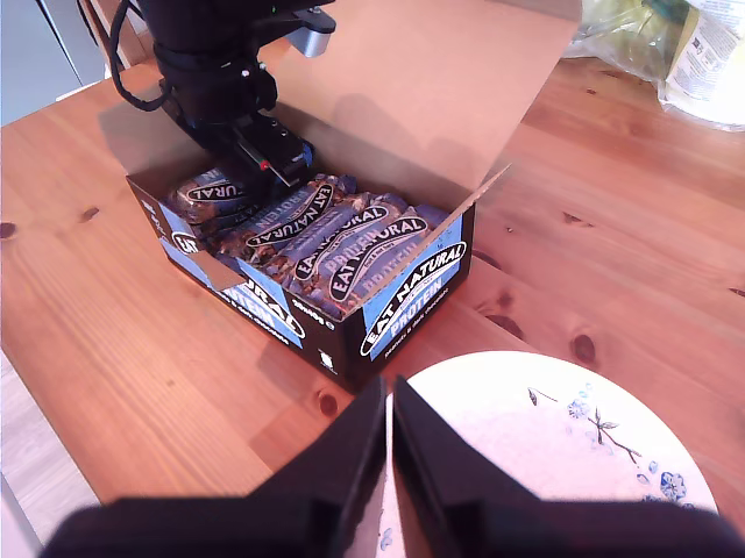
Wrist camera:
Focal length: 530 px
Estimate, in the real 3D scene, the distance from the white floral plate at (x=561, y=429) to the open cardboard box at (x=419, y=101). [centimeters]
25.4 cm

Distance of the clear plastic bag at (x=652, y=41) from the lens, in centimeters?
56.5 cm

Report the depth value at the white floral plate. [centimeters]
32.7 cm

